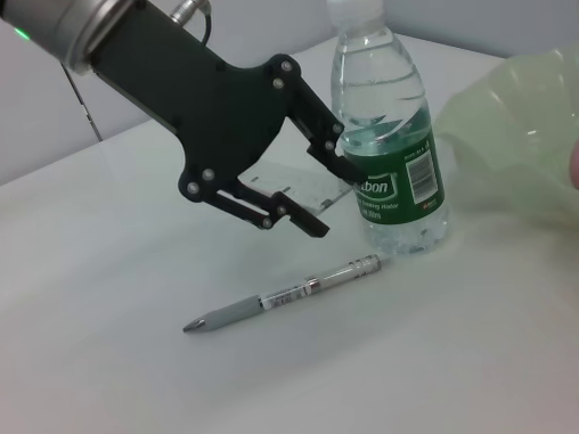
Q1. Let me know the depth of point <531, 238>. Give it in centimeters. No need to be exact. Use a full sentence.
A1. From the viewpoint of this photo, point <531, 238> is 45 centimeters away.

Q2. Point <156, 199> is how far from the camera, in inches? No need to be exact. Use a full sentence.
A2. Point <156, 199> is at a depth of 26 inches.

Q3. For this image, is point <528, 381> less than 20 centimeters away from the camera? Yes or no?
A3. no

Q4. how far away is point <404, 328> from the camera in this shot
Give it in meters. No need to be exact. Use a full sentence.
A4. The depth of point <404, 328> is 0.41 meters.

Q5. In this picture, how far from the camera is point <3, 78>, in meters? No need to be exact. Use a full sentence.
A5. From where the picture was taken, point <3, 78> is about 0.76 meters away.

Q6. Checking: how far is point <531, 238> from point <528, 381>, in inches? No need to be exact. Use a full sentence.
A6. The segment joining point <531, 238> and point <528, 381> has a length of 5 inches.

